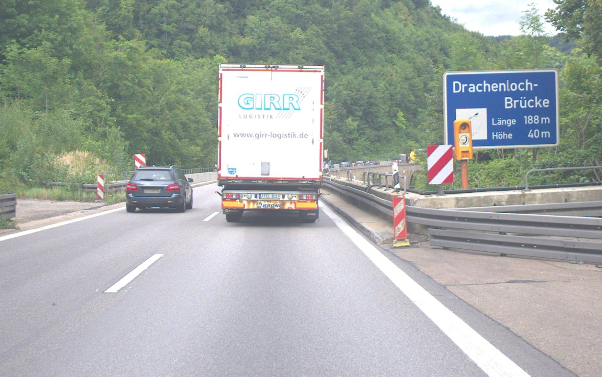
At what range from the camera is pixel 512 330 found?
11071mm

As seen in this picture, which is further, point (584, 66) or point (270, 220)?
point (584, 66)

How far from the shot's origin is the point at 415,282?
15403 mm

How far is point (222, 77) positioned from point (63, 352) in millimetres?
18426

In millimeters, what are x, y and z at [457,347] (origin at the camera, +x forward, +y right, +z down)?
(9895, 1316, 1322)

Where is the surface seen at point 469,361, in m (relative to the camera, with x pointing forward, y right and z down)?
(9.26, 1.32, 1.35)

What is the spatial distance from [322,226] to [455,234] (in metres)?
8.02

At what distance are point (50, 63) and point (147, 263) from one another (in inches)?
2364

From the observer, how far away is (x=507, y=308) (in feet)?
41.3

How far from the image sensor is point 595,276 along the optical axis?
50.9ft

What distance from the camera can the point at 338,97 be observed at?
90.6ft

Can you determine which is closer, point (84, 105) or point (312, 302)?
point (312, 302)

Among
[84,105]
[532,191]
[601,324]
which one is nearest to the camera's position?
[601,324]

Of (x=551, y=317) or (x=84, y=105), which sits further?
(x=84, y=105)

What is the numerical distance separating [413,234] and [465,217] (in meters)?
2.43

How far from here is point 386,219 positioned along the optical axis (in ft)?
91.7

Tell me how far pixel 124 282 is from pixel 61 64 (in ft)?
207

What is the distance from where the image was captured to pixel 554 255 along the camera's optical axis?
18.0 meters

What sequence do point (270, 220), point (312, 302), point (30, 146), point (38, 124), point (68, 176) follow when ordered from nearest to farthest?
point (312, 302), point (270, 220), point (68, 176), point (30, 146), point (38, 124)

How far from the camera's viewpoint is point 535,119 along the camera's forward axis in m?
30.5

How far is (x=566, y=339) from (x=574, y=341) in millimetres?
192

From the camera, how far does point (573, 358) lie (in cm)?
942

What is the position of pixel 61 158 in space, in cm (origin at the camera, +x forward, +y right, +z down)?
(5577, -1134, -144)
